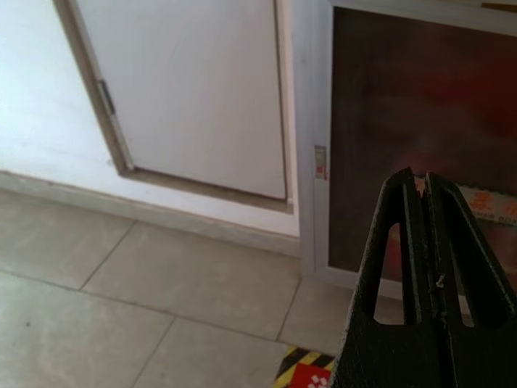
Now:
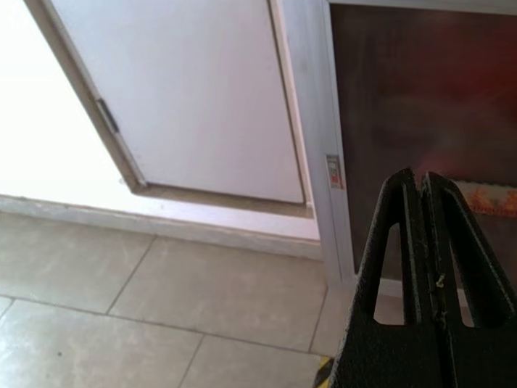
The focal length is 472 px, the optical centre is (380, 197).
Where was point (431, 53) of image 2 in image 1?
[418, 60]
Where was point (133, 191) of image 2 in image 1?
[119, 174]
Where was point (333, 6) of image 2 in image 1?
[336, 9]
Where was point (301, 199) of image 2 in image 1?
[283, 194]
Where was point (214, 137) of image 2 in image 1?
[208, 127]
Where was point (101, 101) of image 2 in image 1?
[102, 83]
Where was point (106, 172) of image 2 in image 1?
[95, 153]
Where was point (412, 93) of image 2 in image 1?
[398, 94]
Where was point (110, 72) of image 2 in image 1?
[116, 56]
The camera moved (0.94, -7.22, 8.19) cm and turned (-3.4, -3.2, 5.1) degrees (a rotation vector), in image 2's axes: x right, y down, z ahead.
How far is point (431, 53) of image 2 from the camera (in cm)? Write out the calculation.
In image 1: (418, 60)
Lens distortion: small
Without the rotation = (418, 60) rotated by (3.4, 3.2, -5.1) degrees = (432, 24)
Shift in y = 24 - 53 = -29 px
Pixels from centre = 24 - 197 = -173 px
Depth = (focal length * move down - pixels from centre * move ahead) / shift = (472 * (-7.22) - (-173) * 8.19) / (-29) = (-3407.84 - (-1416.87)) / (-29) = -1990.97 / (-29) = 68.7 cm
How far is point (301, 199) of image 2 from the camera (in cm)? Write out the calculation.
In image 1: (283, 194)
Lens distortion: small
Without the rotation = (283, 194) rotated by (3.4, 3.2, -5.1) degrees = (309, 174)
Shift in y = 174 - 199 = -25 px
Pixels from centre = 174 - 197 = -23 px
Depth = (focal length * move down - pixels from centre * move ahead) / shift = (472 * (-7.22) - (-23) * 8.19) / (-25) = (-3407.84 - (-188.37)) / (-25) = -3219.47 / (-25) = 128.8 cm
